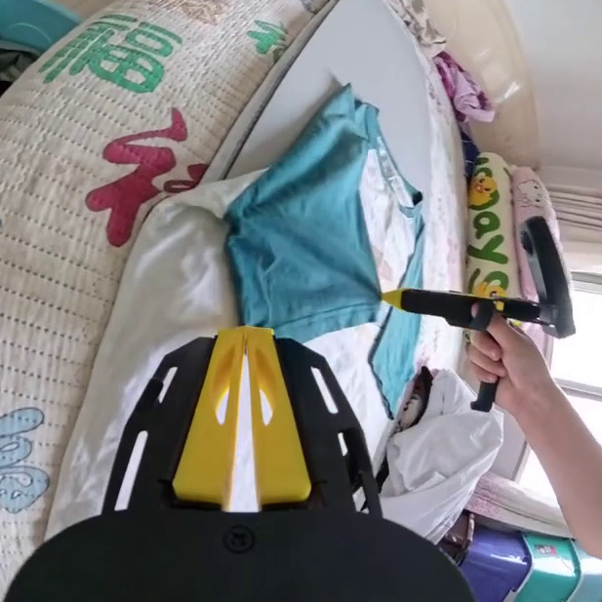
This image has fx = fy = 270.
> I want to know how far point (x=268, y=274) is from the camera. (in inches) Roughly is fine.
8 in
> Out of point (x=300, y=306) and point (x=408, y=380), which one is the farther away?
Point (x=408, y=380)
> Which is closer: point (x=472, y=434), point (x=30, y=475)?
Point (x=30, y=475)
> I'd like the distance from the camera to point (x=62, y=437). (in inches) Roughly is fine.
4 in
